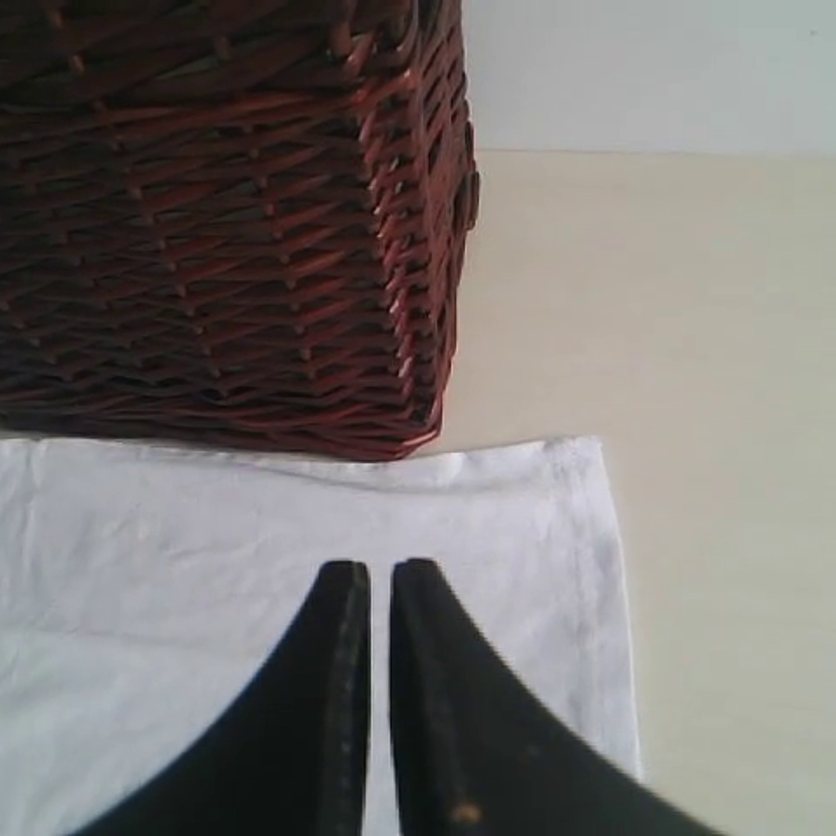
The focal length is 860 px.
[request] Should the TCP slide left or right to align with the T-shirt @ (169, 573)?
[A] left
[B] right
[reply] A
[request] Should the TCP slide left or right to align with the basket @ (150, 211)?
[A] left
[B] right
[reply] A
[request] Forward distance along the approach axis, fingertips to the basket @ (150, 211)?
[A] 5.9 centimetres
[B] 8.9 centimetres
[C] 20.6 centimetres
[D] 13.6 centimetres
[reply] C
[request] How far in front of the end effector tip, along its axis, is the T-shirt @ (169, 573)?
[A] 5.3 centimetres
[B] 52.2 centimetres
[C] 11.3 centimetres
[D] 24.3 centimetres
[reply] D
